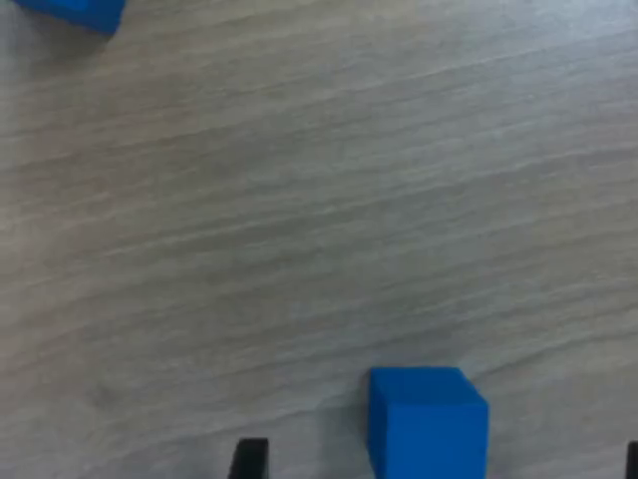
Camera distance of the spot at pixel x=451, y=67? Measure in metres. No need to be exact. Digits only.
0.16

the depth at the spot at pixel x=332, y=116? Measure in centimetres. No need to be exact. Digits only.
16

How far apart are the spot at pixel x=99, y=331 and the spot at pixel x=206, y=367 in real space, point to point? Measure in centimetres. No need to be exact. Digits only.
3

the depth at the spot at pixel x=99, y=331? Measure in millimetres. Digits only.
165

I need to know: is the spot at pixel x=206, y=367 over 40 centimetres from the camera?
Nope

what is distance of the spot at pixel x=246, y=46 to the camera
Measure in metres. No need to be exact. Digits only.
0.16

